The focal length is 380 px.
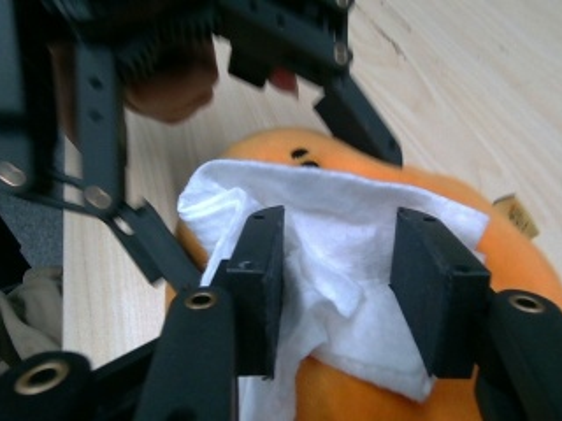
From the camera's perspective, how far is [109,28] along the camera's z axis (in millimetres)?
115

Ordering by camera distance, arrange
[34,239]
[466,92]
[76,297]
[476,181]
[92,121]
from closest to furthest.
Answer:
[92,121] → [76,297] → [476,181] → [466,92] → [34,239]

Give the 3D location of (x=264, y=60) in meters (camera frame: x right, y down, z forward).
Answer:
(-0.006, -0.057, 0.146)

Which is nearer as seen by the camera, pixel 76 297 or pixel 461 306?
pixel 461 306

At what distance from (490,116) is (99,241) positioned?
0.263m

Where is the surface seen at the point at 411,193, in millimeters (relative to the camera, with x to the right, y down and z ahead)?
(38, -5, 110)

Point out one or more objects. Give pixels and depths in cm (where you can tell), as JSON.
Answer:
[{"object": "crumpled tissue", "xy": [334, 211], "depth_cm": 11.6}, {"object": "toy", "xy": [525, 264]}]

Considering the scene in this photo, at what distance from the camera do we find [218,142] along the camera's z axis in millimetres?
258

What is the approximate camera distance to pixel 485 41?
310 mm

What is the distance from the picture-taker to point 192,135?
263 mm

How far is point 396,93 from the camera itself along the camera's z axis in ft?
0.908

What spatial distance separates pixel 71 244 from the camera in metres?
0.218

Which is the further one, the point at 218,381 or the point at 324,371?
the point at 324,371

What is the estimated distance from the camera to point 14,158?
11.0cm

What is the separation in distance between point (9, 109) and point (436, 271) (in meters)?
0.117

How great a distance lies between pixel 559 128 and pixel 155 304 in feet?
0.902

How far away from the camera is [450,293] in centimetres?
6.7

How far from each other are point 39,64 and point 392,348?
0.129 metres
